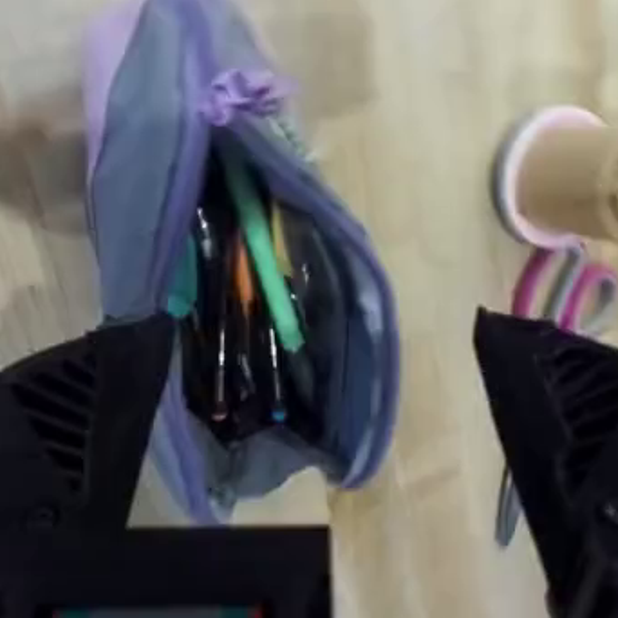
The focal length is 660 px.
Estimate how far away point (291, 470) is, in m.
0.303
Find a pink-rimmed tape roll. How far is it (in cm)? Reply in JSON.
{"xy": [562, 114], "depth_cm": 36.3}
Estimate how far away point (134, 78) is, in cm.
22.9
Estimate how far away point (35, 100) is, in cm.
27.3
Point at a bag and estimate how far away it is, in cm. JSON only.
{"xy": [190, 129], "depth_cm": 20.8}
